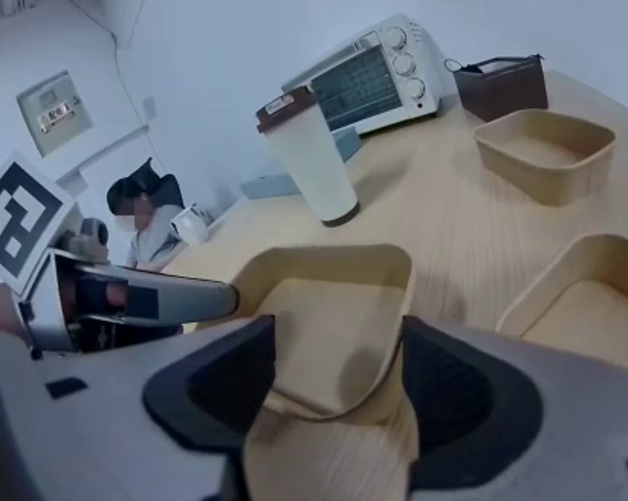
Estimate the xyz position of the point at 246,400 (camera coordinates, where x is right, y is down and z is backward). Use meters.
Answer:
(-0.029, 0.065, -0.092)

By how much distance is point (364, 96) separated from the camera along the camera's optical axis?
51.2 centimetres

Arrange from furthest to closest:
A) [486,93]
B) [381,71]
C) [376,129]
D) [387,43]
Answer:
[376,129]
[381,71]
[387,43]
[486,93]

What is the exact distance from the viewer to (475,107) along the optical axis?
0.349m

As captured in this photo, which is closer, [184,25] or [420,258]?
[420,258]

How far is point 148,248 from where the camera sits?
115.1 centimetres

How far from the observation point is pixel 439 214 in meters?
0.238

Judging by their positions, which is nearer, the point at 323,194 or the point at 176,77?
the point at 323,194

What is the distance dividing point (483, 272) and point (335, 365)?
0.137 metres

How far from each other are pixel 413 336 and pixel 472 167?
0.286 m

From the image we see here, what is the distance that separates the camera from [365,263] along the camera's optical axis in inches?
7.01

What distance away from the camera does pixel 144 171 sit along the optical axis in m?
1.122

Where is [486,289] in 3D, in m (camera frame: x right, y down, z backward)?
(0.130, 0.035, -0.152)

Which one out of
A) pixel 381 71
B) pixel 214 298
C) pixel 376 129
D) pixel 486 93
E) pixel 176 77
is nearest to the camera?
pixel 214 298

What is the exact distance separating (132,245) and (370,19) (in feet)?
5.576

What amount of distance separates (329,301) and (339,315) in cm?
1.9

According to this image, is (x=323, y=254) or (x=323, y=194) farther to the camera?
(x=323, y=194)

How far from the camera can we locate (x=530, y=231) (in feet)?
0.508

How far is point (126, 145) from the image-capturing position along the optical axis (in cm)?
156.0

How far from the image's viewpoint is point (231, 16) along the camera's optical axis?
0.687 metres

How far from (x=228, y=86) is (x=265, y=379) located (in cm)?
134.6

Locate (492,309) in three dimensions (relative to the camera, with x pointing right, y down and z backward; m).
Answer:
(0.125, 0.047, -0.140)

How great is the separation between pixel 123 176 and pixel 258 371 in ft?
7.465
